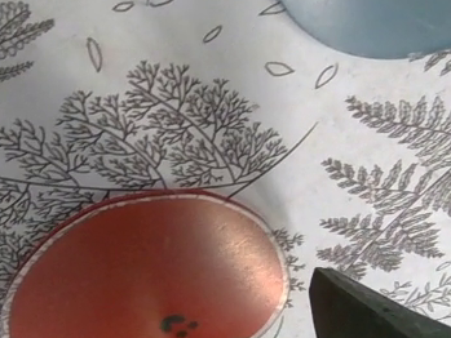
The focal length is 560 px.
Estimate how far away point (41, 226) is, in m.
0.145
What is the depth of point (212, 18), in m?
0.117
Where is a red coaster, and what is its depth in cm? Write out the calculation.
Location: (146, 289)
Edge pixels: (7, 320), (282, 259)
Apparent span = √((282 − 7)² + (320 − 259)²) = 282 px
True span ≈ 8.2 cm
Depth = focal length × true span / apparent span = 560 × 8.2 / 282 = 16.3 cm
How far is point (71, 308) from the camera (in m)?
0.158
